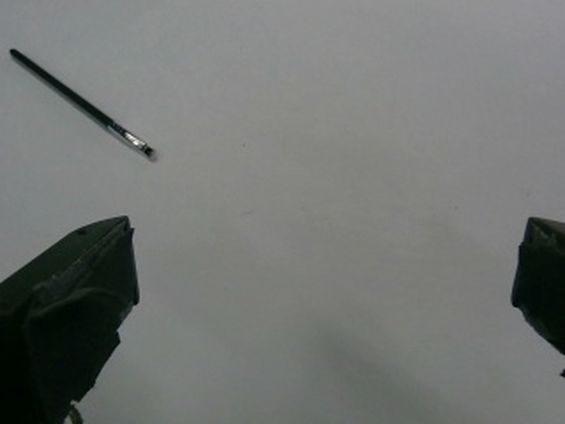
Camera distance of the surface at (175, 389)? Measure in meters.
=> 0.149 meters
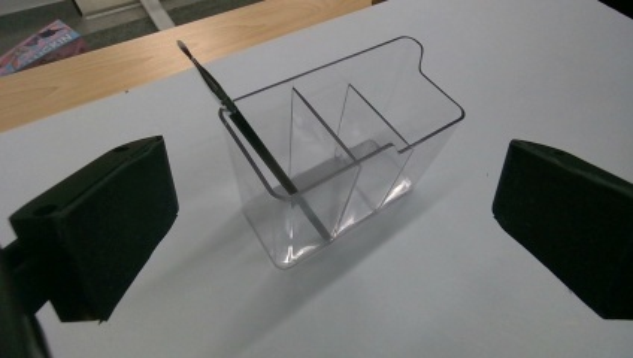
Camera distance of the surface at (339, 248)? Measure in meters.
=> 0.230 meters
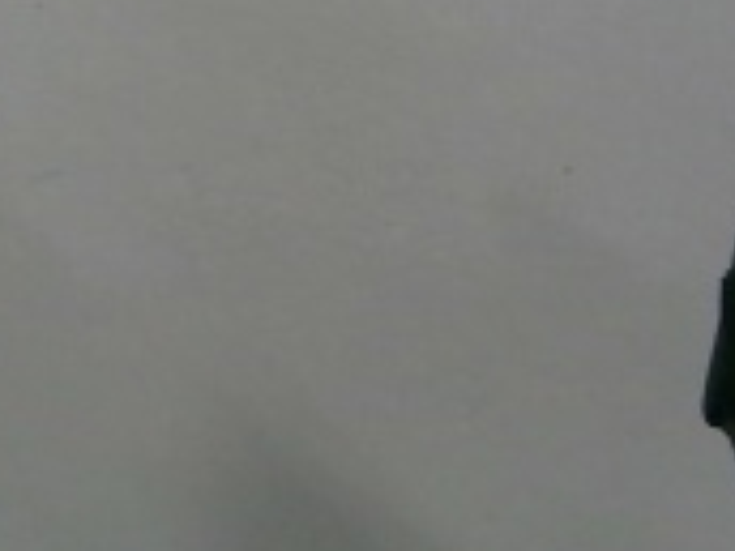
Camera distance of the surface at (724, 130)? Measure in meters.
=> 0.201 meters
